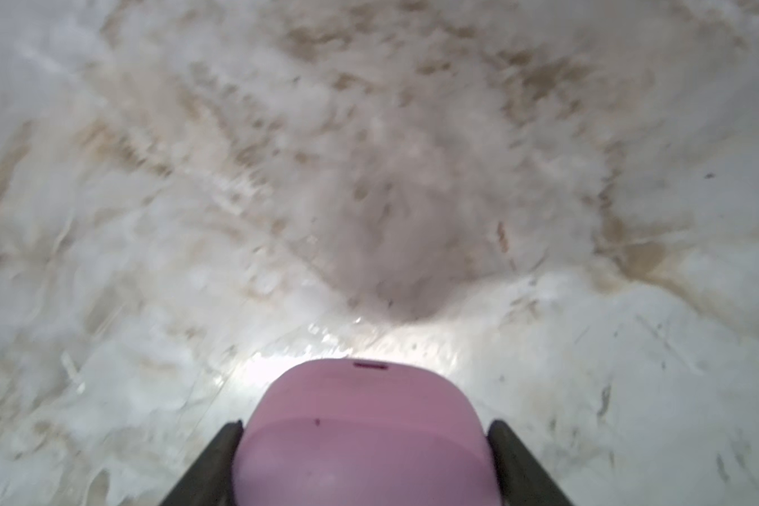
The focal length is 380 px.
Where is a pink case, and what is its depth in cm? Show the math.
Position in the image: (364, 477)
Edges: (233, 463), (492, 463)
Size in the image = 492 − 233 = 259 px
Actual size ≈ 5.4 cm
Distance = focal length × actual size ÷ size in the image = 380 × 5.4 ÷ 259 = 7.9 cm
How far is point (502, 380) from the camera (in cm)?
13.4
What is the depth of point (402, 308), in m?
0.131
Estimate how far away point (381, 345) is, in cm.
13.6
